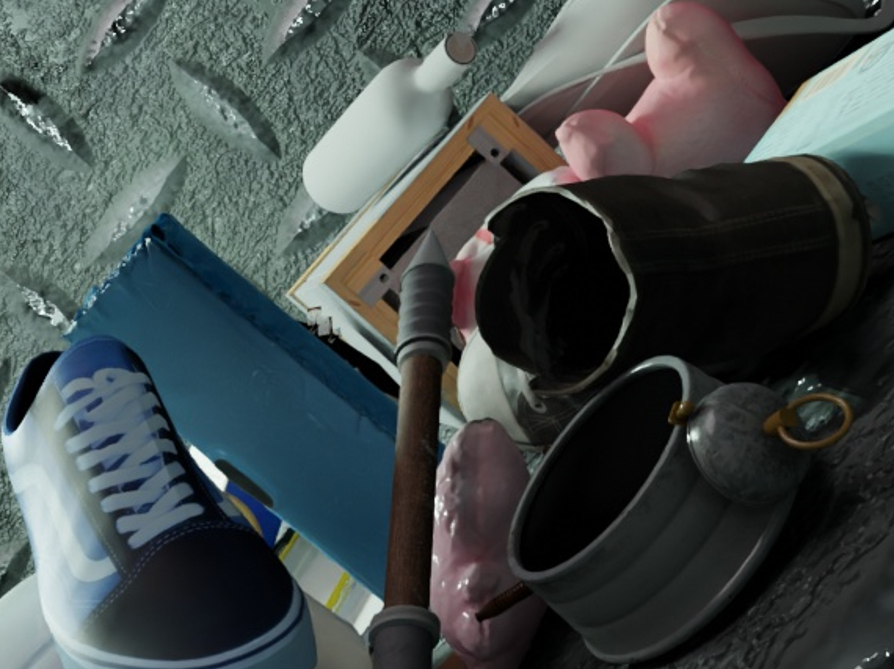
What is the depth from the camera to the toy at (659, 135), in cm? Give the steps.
Edges: (725, 20), (461, 333)
Actual size across the view ~ 21.0 cm
Size in pixels = sqrt((725 - 461)**2 + (333 - 20)**2) = 409 px
Focal length ~ 1440 px
Depth = focal length * actual size / size in pixels = 1440 * 21.0 / 409 = 73.9 cm
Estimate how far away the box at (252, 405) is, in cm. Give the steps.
Edges: (81, 307), (387, 556)
Actual size across the view ~ 19.6 cm
Size in pixels = sqrt((387 - 81)**2 + (556 - 307)**2) = 395 px
Depth = focal length * actual size / size in pixels = 1440 * 19.6 / 395 = 71.5 cm
